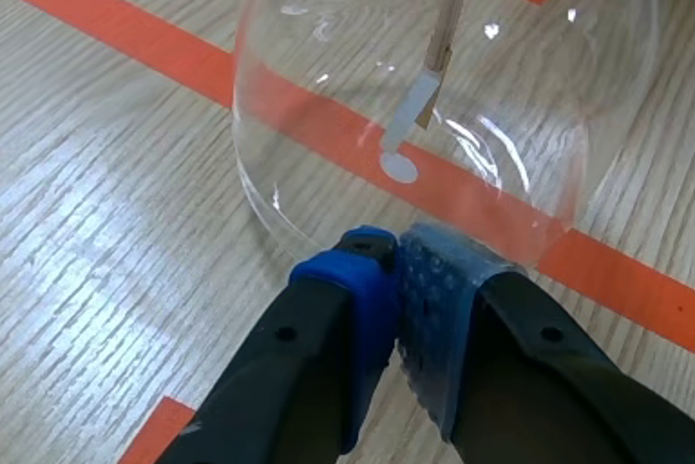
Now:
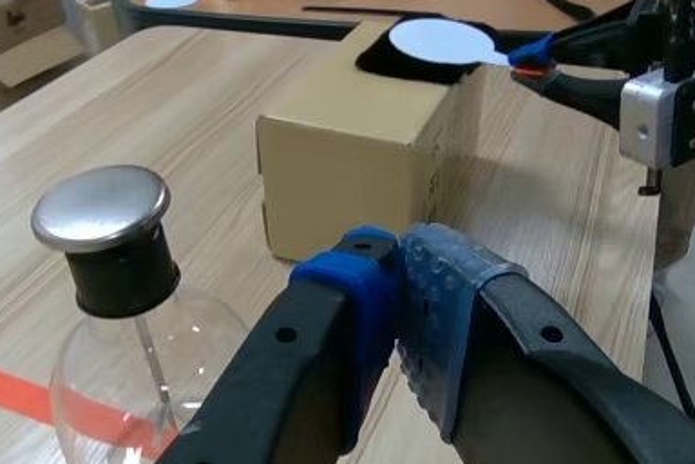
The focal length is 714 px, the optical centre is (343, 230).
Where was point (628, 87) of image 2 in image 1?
out of view
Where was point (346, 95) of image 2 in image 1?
out of view
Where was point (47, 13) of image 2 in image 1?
out of view
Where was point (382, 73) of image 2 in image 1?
out of view
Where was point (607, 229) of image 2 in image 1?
out of view
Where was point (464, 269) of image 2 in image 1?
on the gripper
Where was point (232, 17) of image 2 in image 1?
out of view
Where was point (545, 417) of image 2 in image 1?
on the gripper
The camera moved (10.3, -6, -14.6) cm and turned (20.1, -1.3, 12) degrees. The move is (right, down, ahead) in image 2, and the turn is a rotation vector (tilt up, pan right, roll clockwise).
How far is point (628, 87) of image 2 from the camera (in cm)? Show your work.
Match in image 1: out of view, so can't triangulate
Depth ≈ 34.5 cm
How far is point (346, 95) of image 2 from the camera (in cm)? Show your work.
Match in image 1: out of view, so can't triangulate
Depth ≈ 44.0 cm
